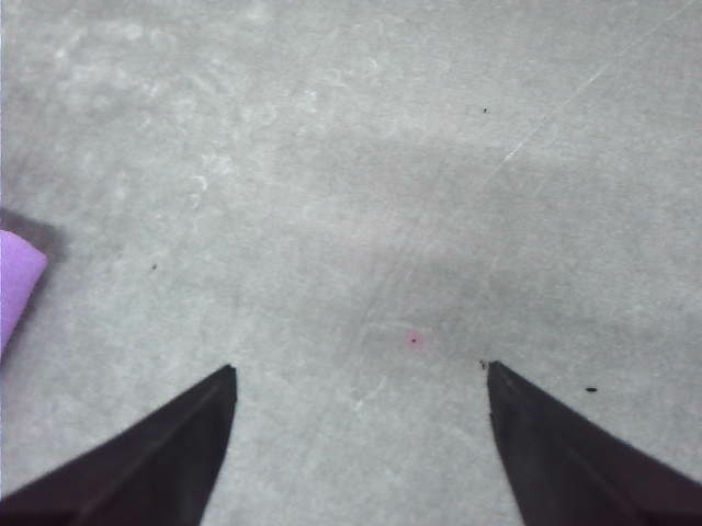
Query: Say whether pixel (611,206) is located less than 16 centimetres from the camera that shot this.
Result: No
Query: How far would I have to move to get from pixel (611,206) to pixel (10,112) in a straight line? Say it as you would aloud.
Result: Thirty-nine centimetres
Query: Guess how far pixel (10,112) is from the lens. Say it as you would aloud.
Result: Thirty-four centimetres
